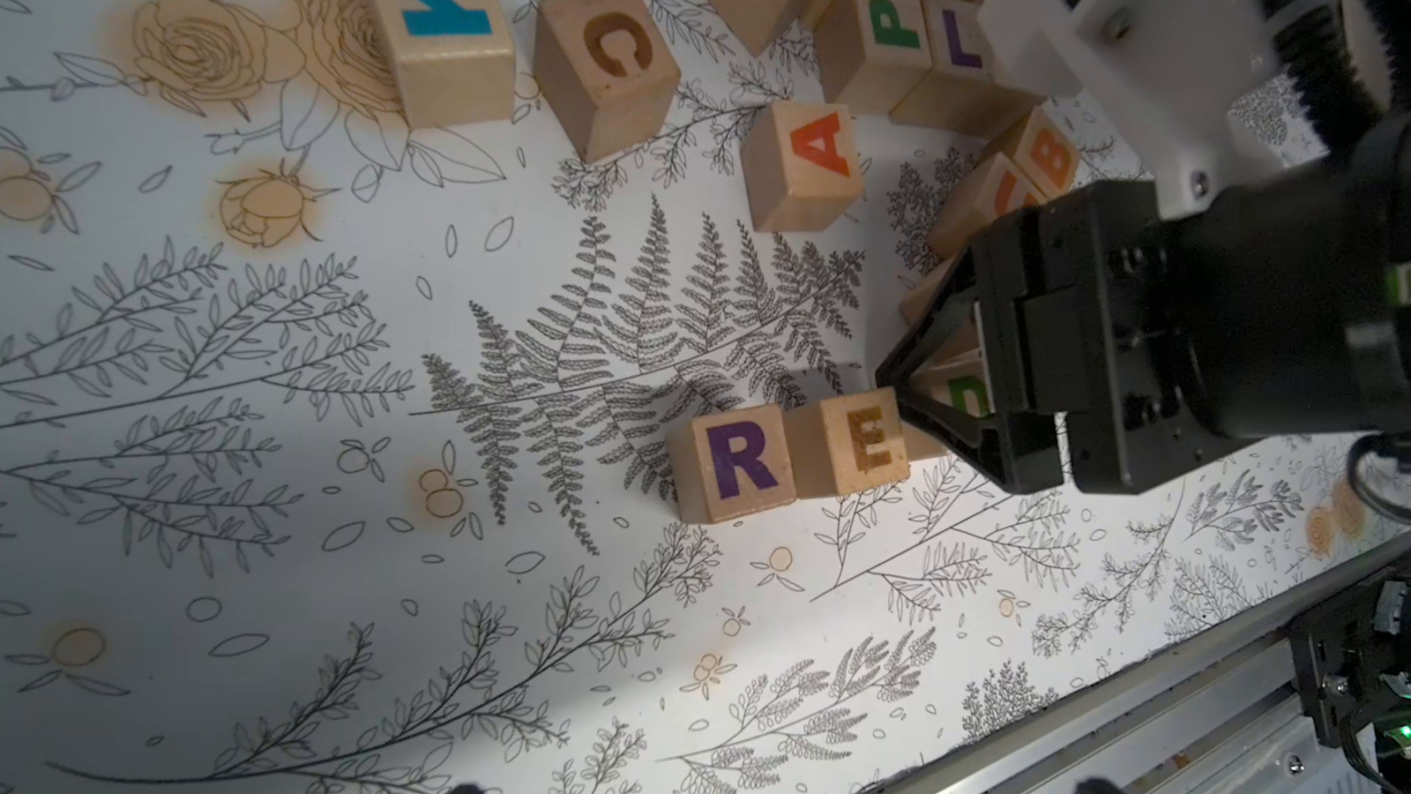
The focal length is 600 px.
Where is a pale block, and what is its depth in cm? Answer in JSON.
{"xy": [732, 468], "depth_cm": 17.4}
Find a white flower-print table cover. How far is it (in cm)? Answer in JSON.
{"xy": [315, 354], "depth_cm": 15.8}
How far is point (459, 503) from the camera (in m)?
0.170
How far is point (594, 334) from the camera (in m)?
0.189
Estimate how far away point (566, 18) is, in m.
0.163
